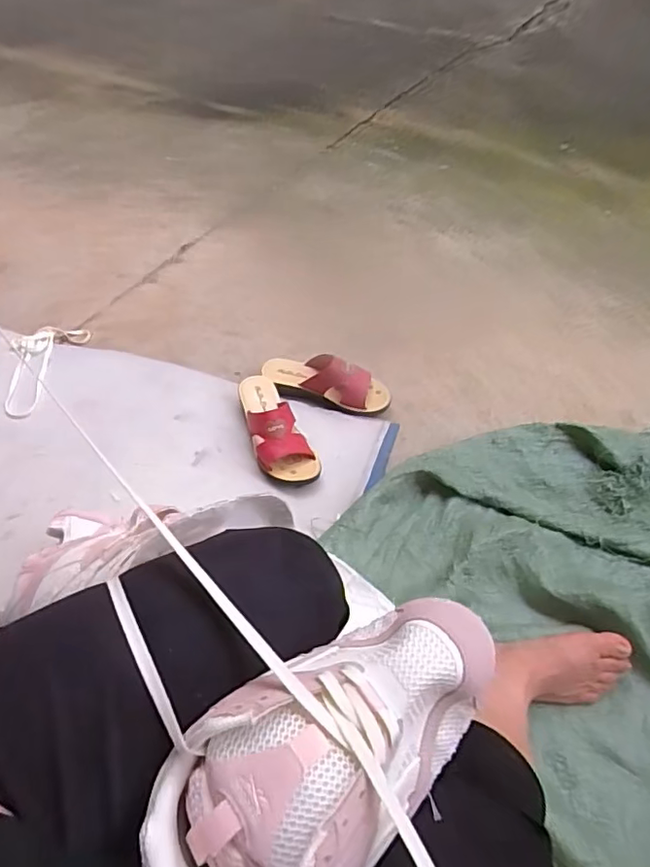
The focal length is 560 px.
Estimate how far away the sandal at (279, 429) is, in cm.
92.4
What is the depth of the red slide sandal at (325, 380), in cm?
99.9
